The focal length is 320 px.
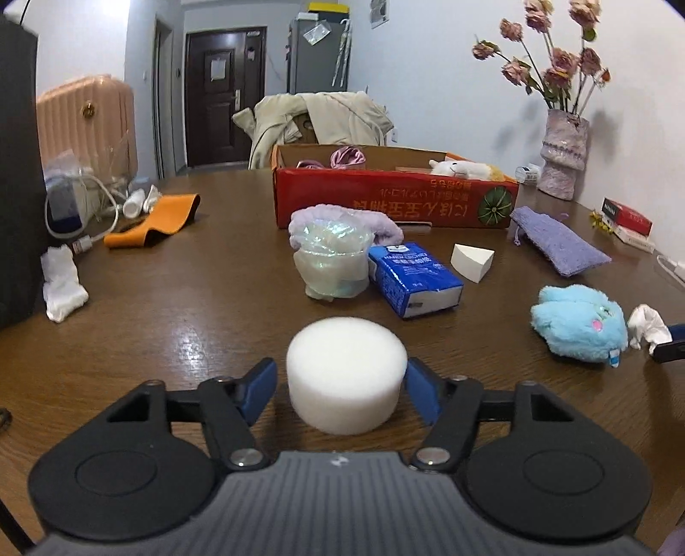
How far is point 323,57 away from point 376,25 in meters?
0.807

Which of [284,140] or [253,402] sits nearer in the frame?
[253,402]

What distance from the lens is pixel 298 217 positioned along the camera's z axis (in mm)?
301

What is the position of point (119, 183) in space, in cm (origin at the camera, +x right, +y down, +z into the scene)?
(-35.1, -16.1, 39.8)

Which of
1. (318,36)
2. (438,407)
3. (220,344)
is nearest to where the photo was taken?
(438,407)

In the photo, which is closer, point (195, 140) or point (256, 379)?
point (256, 379)

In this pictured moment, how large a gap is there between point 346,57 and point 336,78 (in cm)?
24.4

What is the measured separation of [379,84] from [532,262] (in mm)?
2188

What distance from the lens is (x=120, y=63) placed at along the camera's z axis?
5.318 feet

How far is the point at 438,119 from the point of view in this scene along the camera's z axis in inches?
54.26

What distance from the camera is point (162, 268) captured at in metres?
0.273

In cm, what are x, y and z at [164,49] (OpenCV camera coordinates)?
(-218.0, -289.6, 265.7)

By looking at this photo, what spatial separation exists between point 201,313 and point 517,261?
0.329 meters

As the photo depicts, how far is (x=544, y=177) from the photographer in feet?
2.350

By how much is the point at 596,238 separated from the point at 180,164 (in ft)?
15.644

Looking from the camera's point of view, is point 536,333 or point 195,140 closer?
point 536,333

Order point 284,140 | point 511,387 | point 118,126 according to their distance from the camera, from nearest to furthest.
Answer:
point 511,387
point 118,126
point 284,140

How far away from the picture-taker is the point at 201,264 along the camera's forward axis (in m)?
0.284

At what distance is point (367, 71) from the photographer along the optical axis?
2.133 m

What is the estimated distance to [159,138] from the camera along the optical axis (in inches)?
118.00

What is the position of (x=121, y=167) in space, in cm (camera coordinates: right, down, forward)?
(-38.4, -20.6, 43.3)

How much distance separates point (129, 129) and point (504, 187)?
0.649 meters

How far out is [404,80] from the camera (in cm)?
161.9
